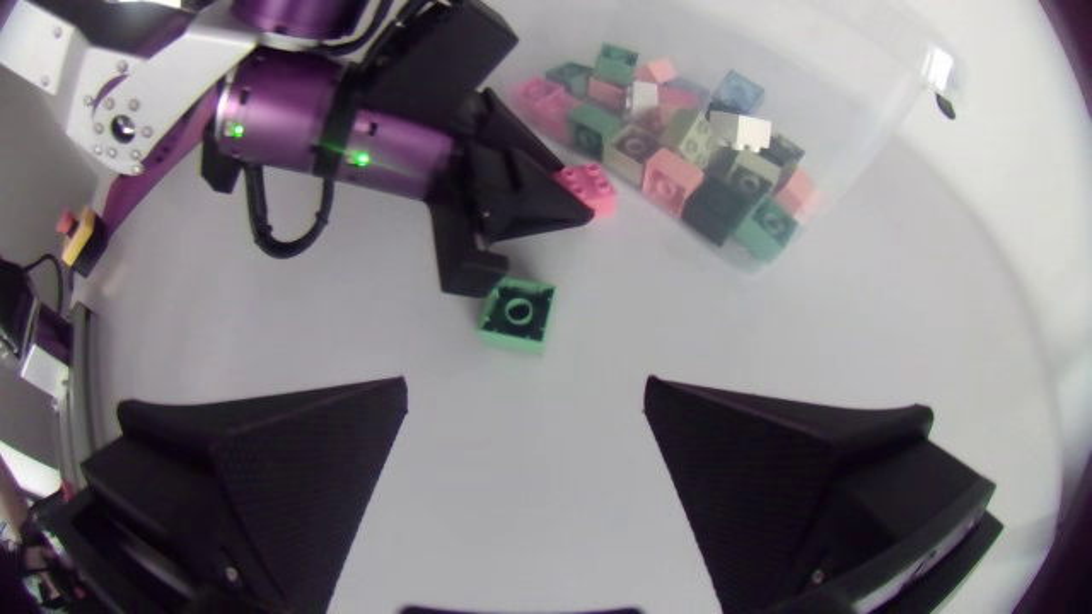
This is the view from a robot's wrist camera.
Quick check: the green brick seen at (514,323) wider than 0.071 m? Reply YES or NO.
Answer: NO
